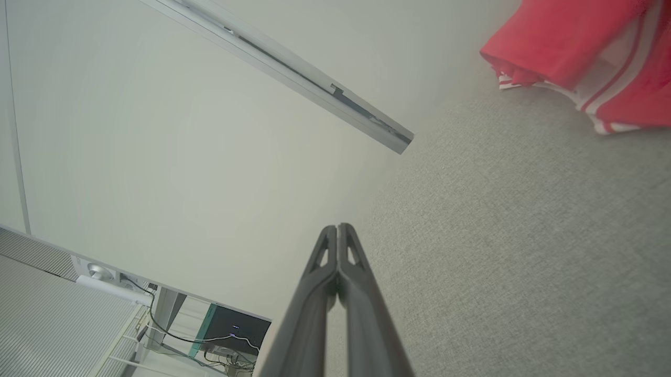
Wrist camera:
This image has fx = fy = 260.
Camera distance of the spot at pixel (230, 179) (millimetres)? 803 mm
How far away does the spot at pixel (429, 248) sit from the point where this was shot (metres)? 0.251 m
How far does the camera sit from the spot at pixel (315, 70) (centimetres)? 63.0 cm
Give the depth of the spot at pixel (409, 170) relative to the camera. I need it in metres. 0.370 m
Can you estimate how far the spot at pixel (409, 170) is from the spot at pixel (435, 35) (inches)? 16.1 in
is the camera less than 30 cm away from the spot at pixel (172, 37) no
